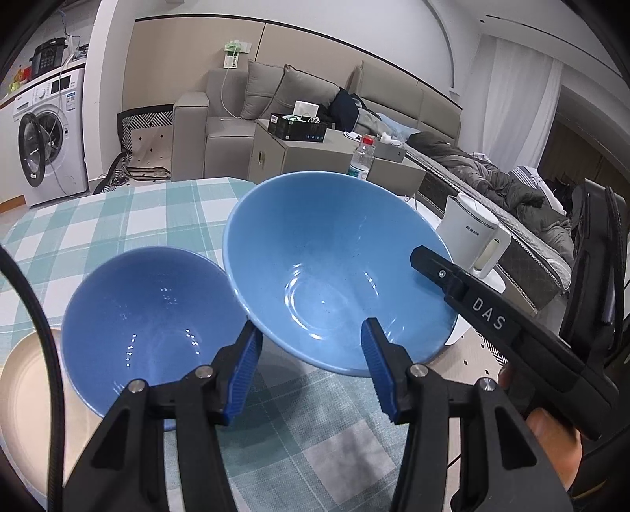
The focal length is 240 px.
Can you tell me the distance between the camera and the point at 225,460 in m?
0.155

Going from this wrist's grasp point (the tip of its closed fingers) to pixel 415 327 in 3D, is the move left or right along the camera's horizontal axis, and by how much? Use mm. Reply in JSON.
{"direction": "right", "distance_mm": 74}

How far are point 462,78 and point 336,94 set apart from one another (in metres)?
2.435

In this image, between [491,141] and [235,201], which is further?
[491,141]

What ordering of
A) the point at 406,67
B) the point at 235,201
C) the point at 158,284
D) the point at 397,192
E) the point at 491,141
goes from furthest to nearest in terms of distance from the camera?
the point at 491,141 → the point at 406,67 → the point at 397,192 → the point at 235,201 → the point at 158,284

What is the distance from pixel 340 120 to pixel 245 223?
1.512 metres

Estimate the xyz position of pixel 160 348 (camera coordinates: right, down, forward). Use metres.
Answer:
(-0.159, 0.091, 0.204)

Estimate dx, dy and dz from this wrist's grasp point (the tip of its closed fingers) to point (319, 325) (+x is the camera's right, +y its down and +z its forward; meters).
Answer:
(0.005, 0.017, 0.060)

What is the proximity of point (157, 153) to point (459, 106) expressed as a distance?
145.19 inches

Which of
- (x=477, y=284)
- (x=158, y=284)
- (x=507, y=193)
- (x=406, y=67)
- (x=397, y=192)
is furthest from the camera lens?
(x=406, y=67)

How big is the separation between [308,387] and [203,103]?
1.298m

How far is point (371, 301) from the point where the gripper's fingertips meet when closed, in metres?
0.093

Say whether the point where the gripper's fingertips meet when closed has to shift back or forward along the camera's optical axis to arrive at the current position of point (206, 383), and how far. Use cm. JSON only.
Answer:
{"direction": "back", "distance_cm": 5.9}

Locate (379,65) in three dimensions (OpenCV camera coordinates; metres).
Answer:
(0.645, -1.909, 1.705)

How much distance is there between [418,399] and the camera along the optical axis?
0.218 ft

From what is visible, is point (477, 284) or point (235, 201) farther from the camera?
point (235, 201)

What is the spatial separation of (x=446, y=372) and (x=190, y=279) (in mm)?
989

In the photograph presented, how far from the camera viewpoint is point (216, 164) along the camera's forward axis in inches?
46.69

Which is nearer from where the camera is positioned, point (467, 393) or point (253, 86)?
point (467, 393)

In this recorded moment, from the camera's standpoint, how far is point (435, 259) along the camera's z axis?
0.157 m

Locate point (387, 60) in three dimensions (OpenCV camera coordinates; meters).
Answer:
(0.740, -2.002, 1.701)

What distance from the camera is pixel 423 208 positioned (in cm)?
99.1

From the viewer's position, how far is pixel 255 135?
3.192ft

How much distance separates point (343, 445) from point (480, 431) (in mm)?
199

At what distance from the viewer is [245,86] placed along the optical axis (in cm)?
138.4

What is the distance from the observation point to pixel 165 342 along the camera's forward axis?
0.689ft

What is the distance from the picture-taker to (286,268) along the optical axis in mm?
204
